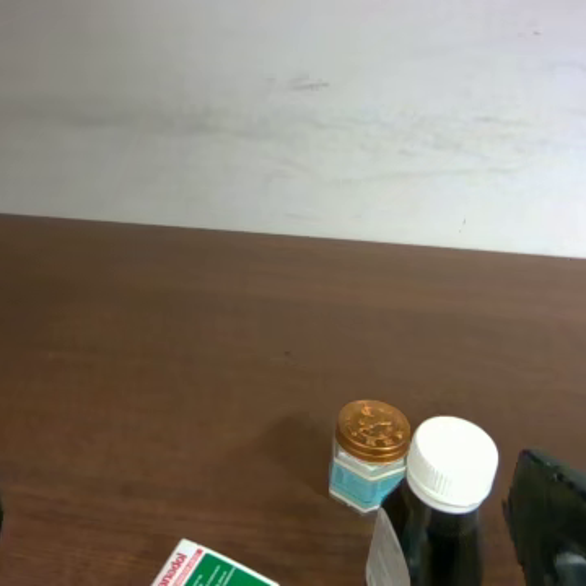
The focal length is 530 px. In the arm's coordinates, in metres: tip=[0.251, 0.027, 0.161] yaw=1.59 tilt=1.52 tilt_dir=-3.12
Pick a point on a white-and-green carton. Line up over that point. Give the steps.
White-and-green carton: pixel (197, 560)
Going straight down, the gripper lands: below the picture
Gap right in the picture: about -0.022 m
Gap up in the picture: about 0.082 m
Picture right, in the arm's axes = (cos(yaw), sin(yaw)) = (cos(1.59), sin(1.59)) = (-0.019, 1.000)
Picture up, in the arm's axes = (-sin(yaw), cos(yaw)) = (-1.000, -0.019)
Move = gap right * picture right + gap up * picture up = -0.022 * (-0.019, 1.000) + 0.082 * (-1.000, -0.019) = (-0.082, -0.024) m
Target = tip + move = (0.251, 0.027) + (-0.082, -0.024) = (0.169, 0.003) m
Length of the move = sqrt((-0.082)^2 + (-0.024)^2) = 0.085 m
Lined up already (within 0.02 m)? 0.085 >= 0.02, so no
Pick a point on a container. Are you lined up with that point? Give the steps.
Container: pixel (371, 438)
Going straight down, the gripper lands: below the picture
Gap right in the picture: about 0.063 m
Gap up in the picture: about 0.138 m
Picture right, in the arm's axes = (cos(yaw), sin(yaw)) = (cos(1.59), sin(1.59)) = (-0.019, 1.000)
Picture up, in the arm's axes = (-sin(yaw), cos(yaw)) = (-1.000, -0.019)
Move = gap right * picture right + gap up * picture up = 0.063 * (-0.019, 1.000) + 0.138 * (-1.000, -0.019) = (-0.139, 0.060) m
Target = tip + move = (0.251, 0.027) + (-0.139, 0.060) = (0.112, 0.087) m
Length of the move = sqrt((-0.139)^2 + 0.060^2) = 0.151 m
Lined up (within 0.02 m)? 0.151 >= 0.02, so no
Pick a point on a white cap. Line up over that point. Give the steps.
White cap: pixel (454, 456)
Going straight down, the gripper lands: below the picture
Gap right in the picture: about 0.072 m
Gap up in the picture: about 0.070 m
Picture right, in the arm's axes = (cos(yaw), sin(yaw)) = (cos(1.59), sin(1.59)) = (-0.019, 1.000)
Picture up, in the arm's axes = (-sin(yaw), cos(yaw)) = (-1.000, -0.019)
Move = gap right * picture right + gap up * picture up = 0.072 * (-0.019, 1.000) + 0.070 * (-1.000, -0.019) = (-0.071, 0.071) m
Target = tip + move = (0.251, 0.027) + (-0.071, 0.071) = (0.180, 0.098) m
Length of the move = sqrt((-0.071)^2 + 0.071^2) = 0.100 m
Lined up already (within 0.02 m)? 0.100 >= 0.02, so no
